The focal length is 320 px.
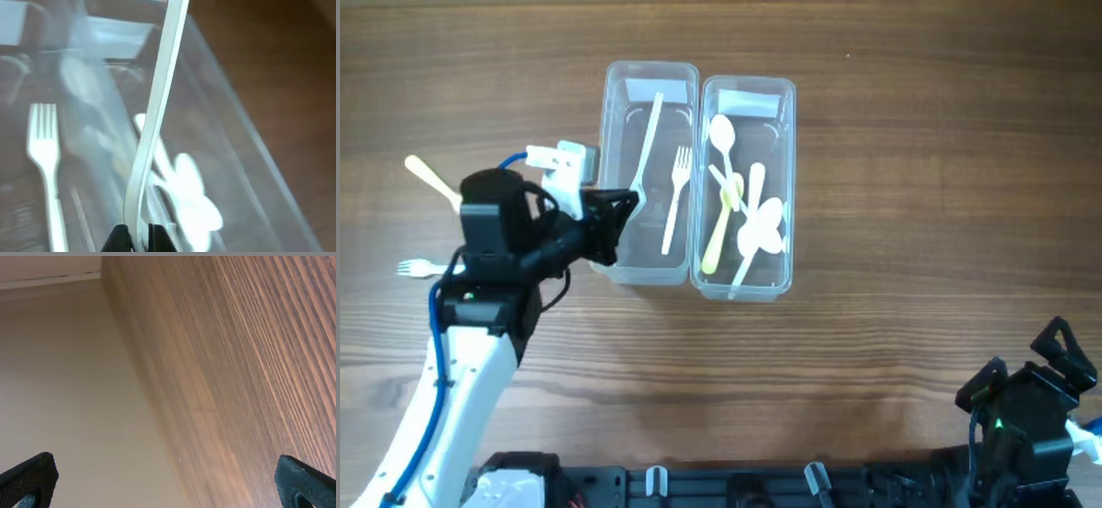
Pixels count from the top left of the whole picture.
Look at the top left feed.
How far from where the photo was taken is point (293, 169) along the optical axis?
451mm

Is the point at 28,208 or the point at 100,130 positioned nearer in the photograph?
the point at 28,208

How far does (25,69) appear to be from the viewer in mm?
315

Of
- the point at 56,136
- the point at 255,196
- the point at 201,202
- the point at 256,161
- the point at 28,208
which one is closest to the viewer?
the point at 28,208

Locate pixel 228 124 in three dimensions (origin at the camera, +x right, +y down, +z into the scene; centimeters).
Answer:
(7.9, -0.2, 43.1)

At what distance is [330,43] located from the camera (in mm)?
760

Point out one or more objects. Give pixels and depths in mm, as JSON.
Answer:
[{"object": "long thin white plastic utensil", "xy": [161, 98], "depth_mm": 104}]

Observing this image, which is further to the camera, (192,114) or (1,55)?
(192,114)

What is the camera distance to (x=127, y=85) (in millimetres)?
374

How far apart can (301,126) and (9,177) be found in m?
0.43

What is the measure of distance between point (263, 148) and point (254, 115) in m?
0.05

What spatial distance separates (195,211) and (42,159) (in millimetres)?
161

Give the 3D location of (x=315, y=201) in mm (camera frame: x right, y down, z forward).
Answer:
(196, 102, 440)

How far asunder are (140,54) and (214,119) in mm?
128

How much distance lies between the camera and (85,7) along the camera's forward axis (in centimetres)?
28.3

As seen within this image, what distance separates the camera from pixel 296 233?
1.285 ft

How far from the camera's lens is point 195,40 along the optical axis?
0.36 metres

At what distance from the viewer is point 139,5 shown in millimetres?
320
